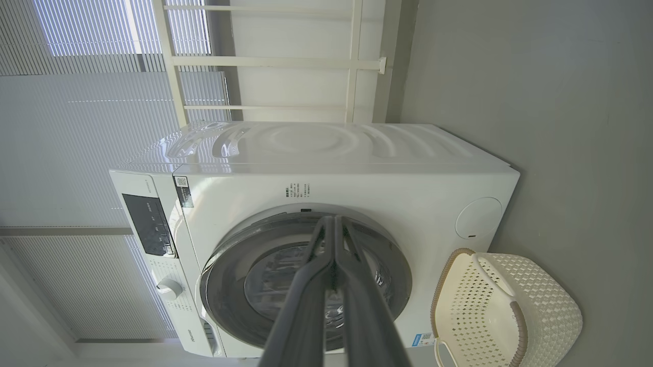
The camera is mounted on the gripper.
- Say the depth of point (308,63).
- roughly 106cm
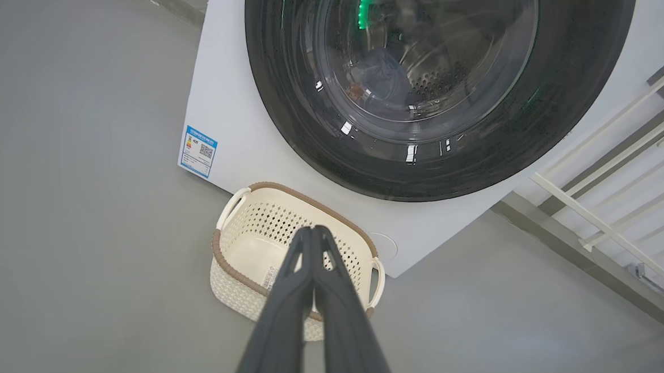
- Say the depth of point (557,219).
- roughly 149cm
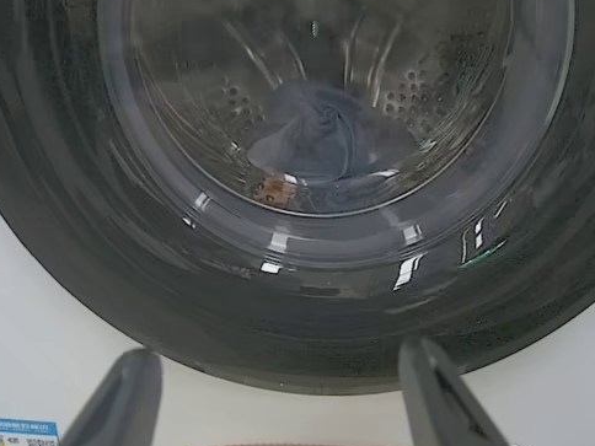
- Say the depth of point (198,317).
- roughly 42cm
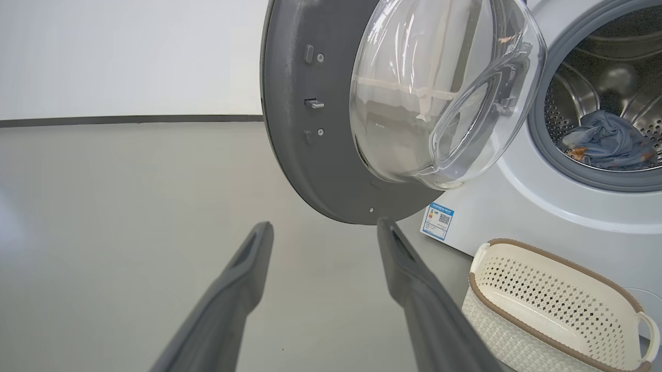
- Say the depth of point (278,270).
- roughly 65cm
